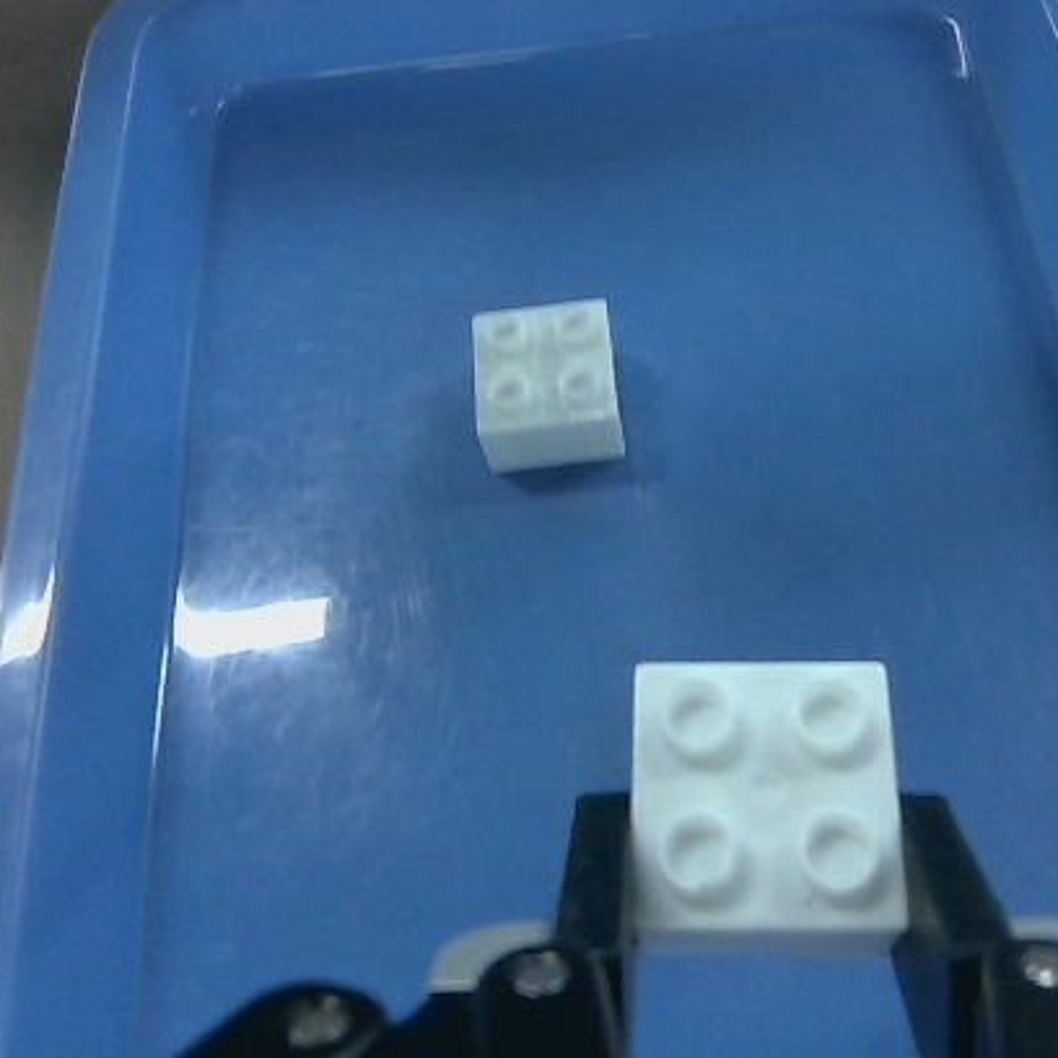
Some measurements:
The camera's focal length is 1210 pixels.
Question: the block at x=766, y=823 how wide
Round it. Tell me briefly.
Answer: Width-wise, the block at x=766, y=823 comes in at 3cm.

Question: Estimate the camera's range to the blue tray. Round it. Tell me briefly.
Answer: From the viewpoint of this photo, the blue tray is 28cm away.

Question: Estimate the camera's range to the block at x=766, y=823. Round it. Tell me briefly.
Answer: The distance from the camera to the block at x=766, y=823 is 14cm.

